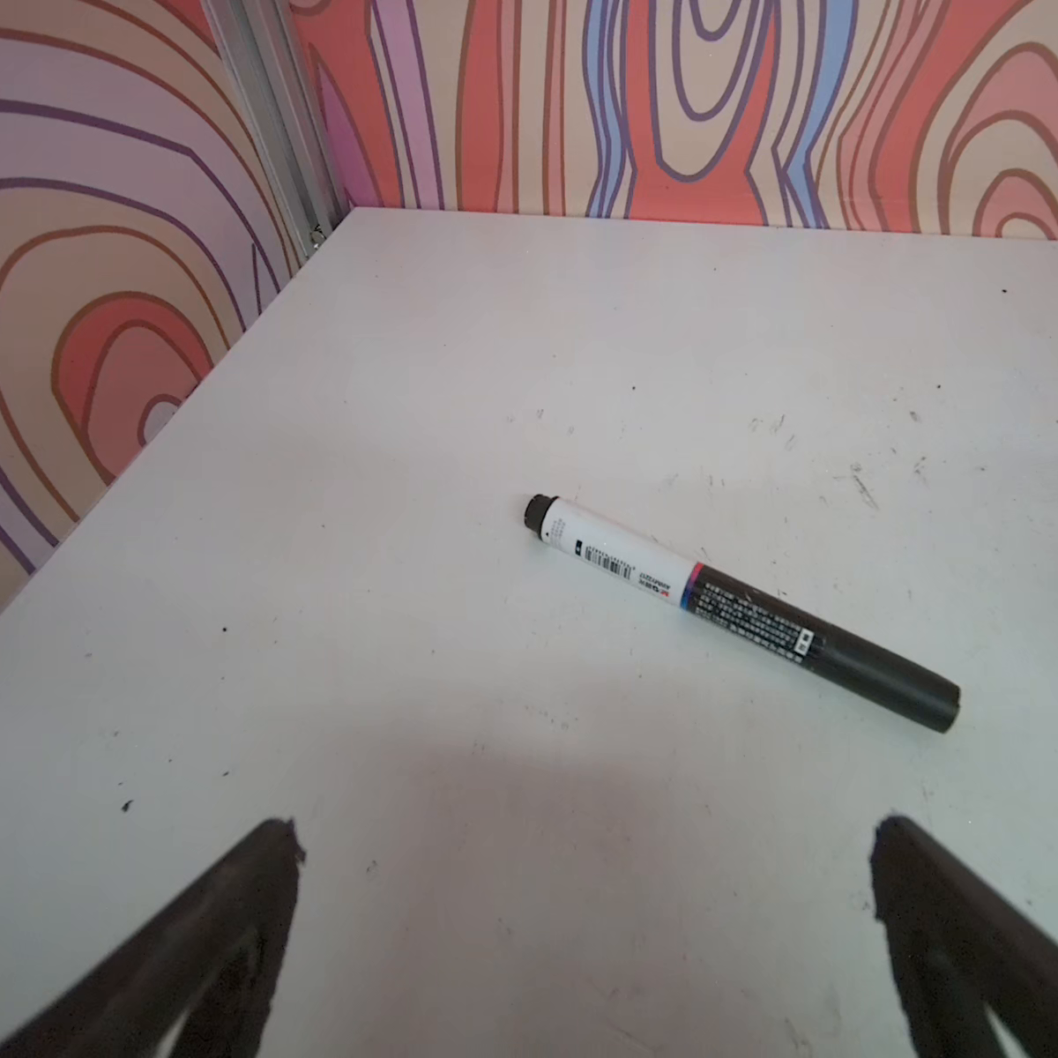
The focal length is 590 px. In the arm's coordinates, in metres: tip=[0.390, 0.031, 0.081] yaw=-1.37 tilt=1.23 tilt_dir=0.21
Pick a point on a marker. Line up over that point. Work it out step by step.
Marker: pixel (693, 585)
Spot straight below the gripper: (582, 954)
Error right in the picture: about 0.036 m
Error up in the picture: about 0.089 m
Picture right, in the arm's axes = (cos(yaw), sin(yaw)) = (cos(-1.37), sin(-1.37)) = (0.199, -0.980)
Picture up, in the arm's axes = (-sin(yaw), cos(yaw)) = (0.980, 0.199)
Move = error right * picture right + error up * picture up = 0.036 * (0.199, -0.980) + 0.089 * (0.980, 0.199) = (0.094, -0.018) m
Target = tip + move = (0.390, 0.031) + (0.094, -0.018) = (0.484, 0.013) m
Length of the move = sqrt(0.094^2 + (-0.018)^2) = 0.096 m
Lined up to begin with (within 0.02 m)? 0.096 >= 0.02, so no
